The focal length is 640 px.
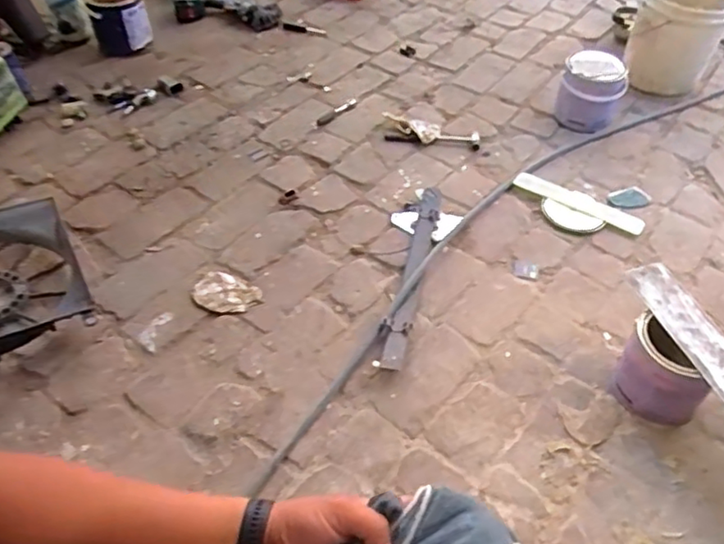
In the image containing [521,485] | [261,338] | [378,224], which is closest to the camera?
[521,485]

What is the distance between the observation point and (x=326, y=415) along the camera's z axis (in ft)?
3.601

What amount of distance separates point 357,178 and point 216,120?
453 mm

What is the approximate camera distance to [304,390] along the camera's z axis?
113.5cm

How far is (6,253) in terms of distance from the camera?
135.0 centimetres

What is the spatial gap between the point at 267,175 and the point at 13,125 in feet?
2.285

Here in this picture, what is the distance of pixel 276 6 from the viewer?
7.052ft

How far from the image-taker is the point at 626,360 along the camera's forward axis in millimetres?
1118

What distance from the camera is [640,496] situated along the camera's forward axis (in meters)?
1.022

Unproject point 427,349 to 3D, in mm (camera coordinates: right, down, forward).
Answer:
(123, 146, 1192)

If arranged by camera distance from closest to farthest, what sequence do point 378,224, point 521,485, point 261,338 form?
point 521,485, point 261,338, point 378,224

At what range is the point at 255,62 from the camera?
188.9 centimetres

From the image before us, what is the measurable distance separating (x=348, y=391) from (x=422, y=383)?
0.133m

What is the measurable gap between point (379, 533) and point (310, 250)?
0.923 metres

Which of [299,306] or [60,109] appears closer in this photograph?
[299,306]

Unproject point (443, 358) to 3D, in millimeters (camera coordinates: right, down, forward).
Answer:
(152, 162, 1184)

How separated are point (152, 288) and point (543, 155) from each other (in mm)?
1010

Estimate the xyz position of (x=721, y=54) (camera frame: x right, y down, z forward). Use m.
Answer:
(1.122, -0.677, 1.981)

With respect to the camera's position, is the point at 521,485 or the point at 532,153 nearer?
the point at 521,485

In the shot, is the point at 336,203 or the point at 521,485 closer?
the point at 521,485

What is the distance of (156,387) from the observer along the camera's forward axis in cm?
112.3

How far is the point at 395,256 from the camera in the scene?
136.2cm

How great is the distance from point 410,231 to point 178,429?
2.091 feet
